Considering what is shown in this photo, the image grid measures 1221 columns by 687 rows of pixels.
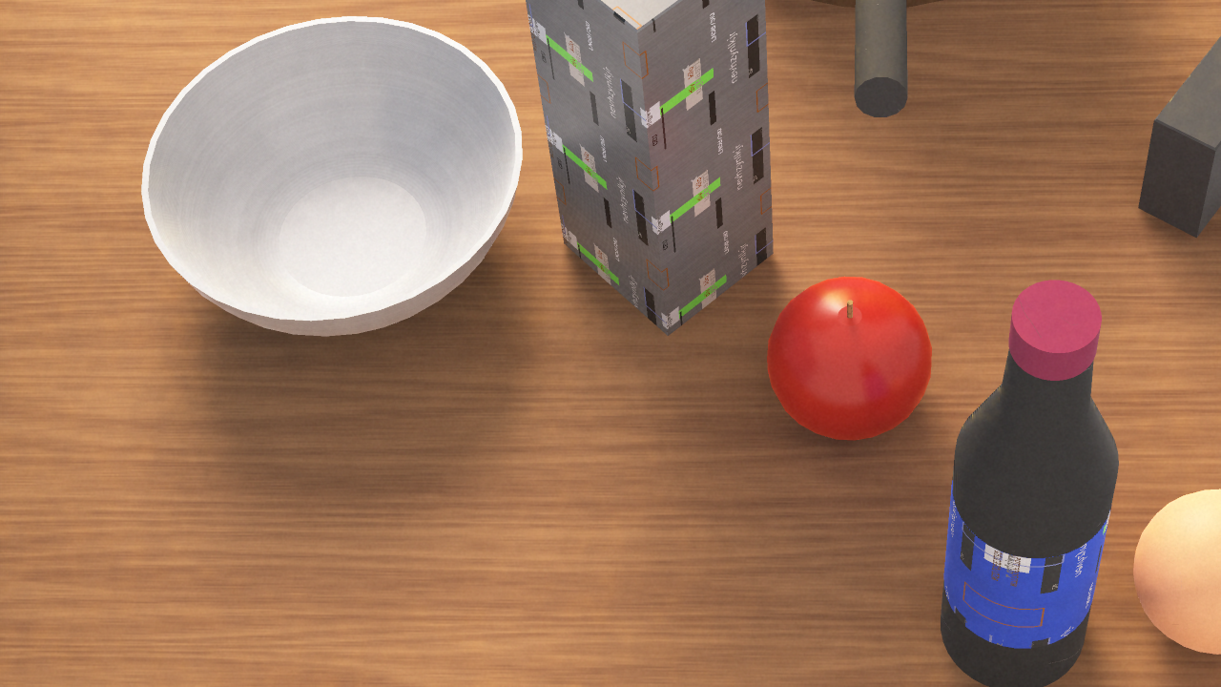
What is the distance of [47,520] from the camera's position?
105.6cm

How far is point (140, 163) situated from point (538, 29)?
0.275 metres

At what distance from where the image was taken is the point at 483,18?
1201mm

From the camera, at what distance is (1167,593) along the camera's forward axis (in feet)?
3.085

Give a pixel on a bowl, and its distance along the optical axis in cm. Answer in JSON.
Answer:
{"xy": [333, 175], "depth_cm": 114.6}

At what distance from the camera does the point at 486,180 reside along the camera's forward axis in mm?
1112

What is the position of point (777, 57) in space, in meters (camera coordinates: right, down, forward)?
(0.083, -0.141, 1.172)

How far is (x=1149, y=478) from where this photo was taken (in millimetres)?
1025

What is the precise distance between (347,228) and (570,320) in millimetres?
121

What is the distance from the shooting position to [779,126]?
45.19 inches

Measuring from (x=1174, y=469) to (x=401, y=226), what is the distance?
1.231 ft

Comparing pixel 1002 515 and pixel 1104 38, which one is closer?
pixel 1002 515

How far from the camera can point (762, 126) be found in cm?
102.3

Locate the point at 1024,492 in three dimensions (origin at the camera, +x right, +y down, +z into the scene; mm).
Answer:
(149, 54, 852)

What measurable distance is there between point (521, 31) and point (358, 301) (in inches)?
7.08

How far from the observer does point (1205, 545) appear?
3.059 ft

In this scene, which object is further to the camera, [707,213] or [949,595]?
[707,213]

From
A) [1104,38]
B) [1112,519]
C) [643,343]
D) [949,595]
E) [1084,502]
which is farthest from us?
[1104,38]
